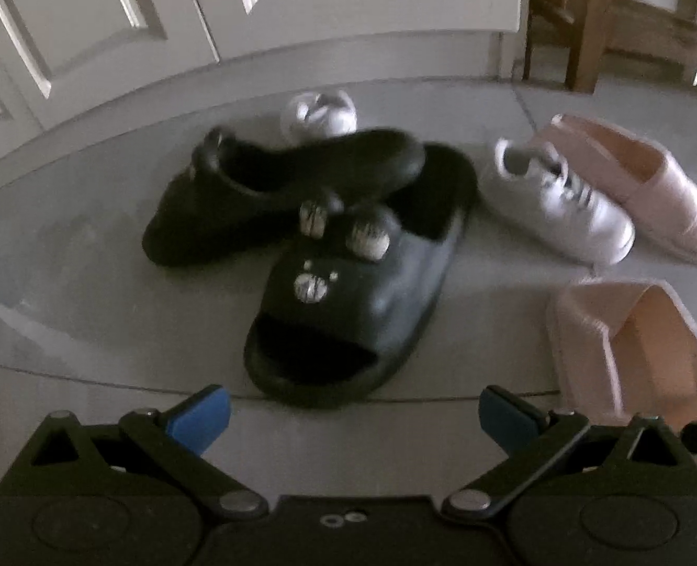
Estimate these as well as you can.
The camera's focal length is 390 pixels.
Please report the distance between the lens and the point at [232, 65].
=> 47.6 cm
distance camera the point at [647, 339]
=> 20.5 cm
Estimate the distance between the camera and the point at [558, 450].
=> 7.1 cm
